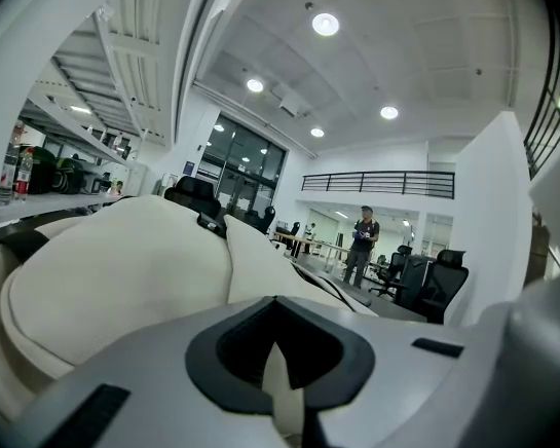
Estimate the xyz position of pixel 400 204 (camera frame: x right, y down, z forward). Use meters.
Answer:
(3.648, -0.560, 4.036)

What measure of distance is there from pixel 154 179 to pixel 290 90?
5.41 m

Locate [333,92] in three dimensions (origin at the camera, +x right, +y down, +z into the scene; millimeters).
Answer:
(1873, -4450, 4178)

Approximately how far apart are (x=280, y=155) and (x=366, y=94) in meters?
4.30

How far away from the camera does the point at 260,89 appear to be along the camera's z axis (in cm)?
391.9

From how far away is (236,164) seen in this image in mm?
5754

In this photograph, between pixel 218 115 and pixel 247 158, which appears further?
pixel 247 158

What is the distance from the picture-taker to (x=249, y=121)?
5341mm

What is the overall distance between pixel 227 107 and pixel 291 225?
18.491 ft

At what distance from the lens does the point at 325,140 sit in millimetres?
6505

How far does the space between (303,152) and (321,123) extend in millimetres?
1662

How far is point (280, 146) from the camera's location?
653.1 cm

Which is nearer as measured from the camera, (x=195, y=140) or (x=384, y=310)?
(x=384, y=310)

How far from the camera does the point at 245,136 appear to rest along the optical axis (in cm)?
573.7

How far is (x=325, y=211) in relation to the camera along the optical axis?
7.54m

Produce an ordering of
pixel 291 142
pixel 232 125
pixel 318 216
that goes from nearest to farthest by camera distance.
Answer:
pixel 232 125, pixel 291 142, pixel 318 216

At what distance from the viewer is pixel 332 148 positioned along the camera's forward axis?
668.1 cm

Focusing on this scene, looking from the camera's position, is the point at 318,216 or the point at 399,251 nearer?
the point at 399,251

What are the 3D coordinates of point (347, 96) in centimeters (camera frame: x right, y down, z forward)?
(235.1, -431.9, 411.2)

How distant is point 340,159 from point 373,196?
2369 mm

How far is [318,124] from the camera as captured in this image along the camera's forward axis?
5.81 metres

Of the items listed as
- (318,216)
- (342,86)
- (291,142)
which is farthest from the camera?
(318,216)

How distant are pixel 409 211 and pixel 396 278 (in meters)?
2.42
